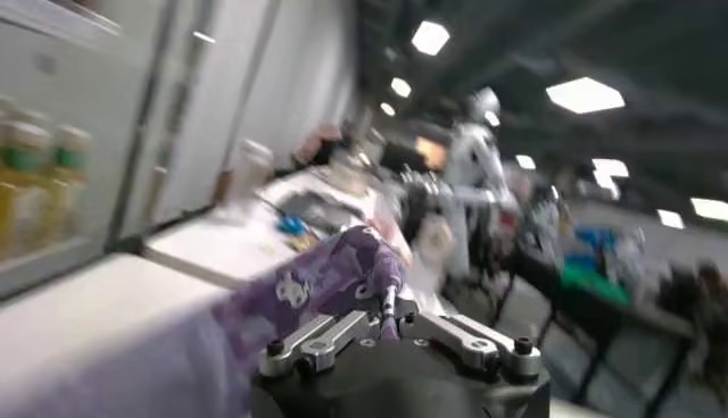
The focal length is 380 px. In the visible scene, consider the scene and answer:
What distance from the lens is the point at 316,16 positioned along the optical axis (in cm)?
419.3

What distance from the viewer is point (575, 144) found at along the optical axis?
7050 millimetres

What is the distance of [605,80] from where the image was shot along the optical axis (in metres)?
5.707

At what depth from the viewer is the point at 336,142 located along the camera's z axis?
4770 mm

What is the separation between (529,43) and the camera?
563.3 centimetres

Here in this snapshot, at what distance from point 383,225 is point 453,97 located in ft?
22.984

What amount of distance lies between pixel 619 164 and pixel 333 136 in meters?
5.344

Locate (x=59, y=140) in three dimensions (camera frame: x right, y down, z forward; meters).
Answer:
(-0.485, -0.119, 0.591)

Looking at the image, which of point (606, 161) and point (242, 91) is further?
point (606, 161)

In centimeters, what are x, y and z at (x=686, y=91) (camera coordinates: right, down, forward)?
(452.1, -173.7, 521.7)

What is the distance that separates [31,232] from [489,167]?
79.08 inches

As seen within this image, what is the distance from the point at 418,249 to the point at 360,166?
1.635 meters

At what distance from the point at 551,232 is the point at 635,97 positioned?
96.77 inches

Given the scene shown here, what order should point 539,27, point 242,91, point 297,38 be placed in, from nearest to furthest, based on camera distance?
point 242,91 → point 297,38 → point 539,27

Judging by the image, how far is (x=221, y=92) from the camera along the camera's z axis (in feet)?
8.298

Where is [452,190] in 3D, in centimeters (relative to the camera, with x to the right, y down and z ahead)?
(50.2, -14.2, 214.9)

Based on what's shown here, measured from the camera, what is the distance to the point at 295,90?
4.361 metres

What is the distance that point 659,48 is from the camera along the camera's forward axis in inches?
186.27

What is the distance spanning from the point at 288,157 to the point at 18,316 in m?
4.974

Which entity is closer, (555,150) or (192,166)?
(192,166)

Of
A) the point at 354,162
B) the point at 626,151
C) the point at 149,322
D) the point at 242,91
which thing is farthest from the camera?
the point at 626,151

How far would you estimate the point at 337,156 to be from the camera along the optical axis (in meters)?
2.327

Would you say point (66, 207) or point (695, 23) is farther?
point (695, 23)
